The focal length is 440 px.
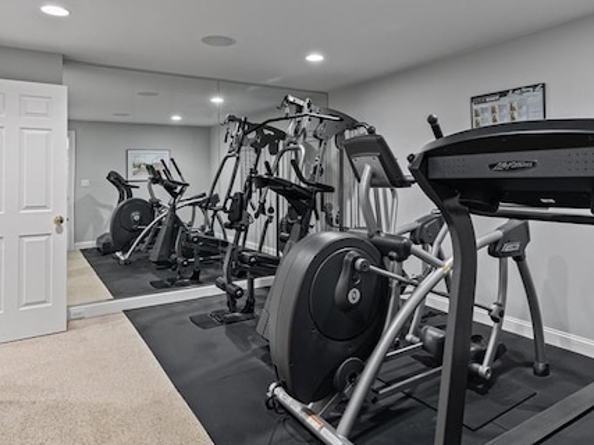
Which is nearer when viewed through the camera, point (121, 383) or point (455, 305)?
point (455, 305)

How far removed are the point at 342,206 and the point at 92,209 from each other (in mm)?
2832

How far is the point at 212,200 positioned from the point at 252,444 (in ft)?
9.96

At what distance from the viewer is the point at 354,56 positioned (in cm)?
400

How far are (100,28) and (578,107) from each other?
3.52 metres

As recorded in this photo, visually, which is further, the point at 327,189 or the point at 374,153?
the point at 327,189

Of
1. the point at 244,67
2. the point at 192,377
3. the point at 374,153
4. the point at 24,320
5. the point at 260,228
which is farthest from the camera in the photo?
the point at 260,228

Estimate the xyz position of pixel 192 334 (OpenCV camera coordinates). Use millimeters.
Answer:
(-869, 933, 3676)

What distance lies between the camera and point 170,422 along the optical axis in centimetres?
237

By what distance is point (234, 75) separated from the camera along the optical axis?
15.4 ft

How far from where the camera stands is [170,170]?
15.8 ft

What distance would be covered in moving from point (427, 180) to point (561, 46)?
2.76 metres

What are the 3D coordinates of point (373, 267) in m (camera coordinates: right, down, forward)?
(0.40, 0.24, 2.30)

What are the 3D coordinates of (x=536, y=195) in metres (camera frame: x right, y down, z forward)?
(0.68, -0.08, 1.24)

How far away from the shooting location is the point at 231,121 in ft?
13.8

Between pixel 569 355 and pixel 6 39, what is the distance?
16.0 feet

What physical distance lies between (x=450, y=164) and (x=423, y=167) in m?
0.09

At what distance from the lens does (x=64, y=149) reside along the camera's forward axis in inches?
146

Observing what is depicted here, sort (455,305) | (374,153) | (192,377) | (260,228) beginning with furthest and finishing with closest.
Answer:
(260,228) > (192,377) > (374,153) > (455,305)

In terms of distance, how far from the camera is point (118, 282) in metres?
4.84

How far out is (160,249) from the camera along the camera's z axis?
4.95 meters

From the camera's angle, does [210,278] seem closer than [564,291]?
No

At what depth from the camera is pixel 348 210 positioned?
5456 millimetres
